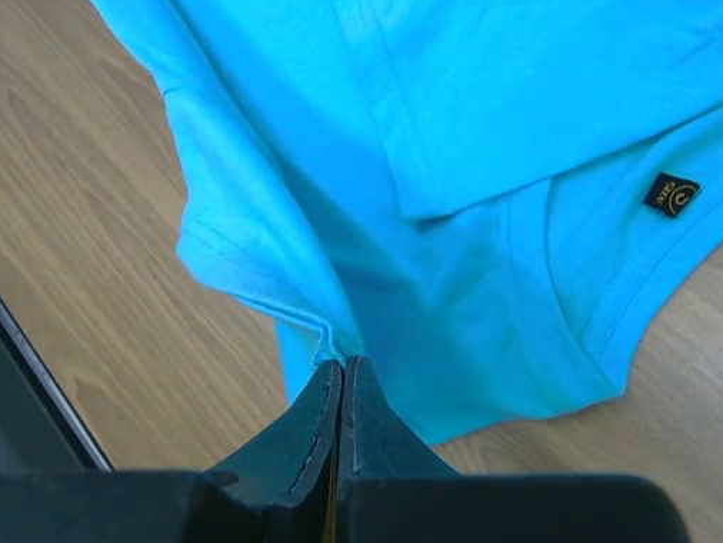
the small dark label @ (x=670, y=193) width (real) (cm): 1.5
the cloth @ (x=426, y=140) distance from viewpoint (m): 0.270
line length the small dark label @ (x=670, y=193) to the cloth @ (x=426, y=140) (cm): 10.9
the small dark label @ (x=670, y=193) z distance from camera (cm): 22.8
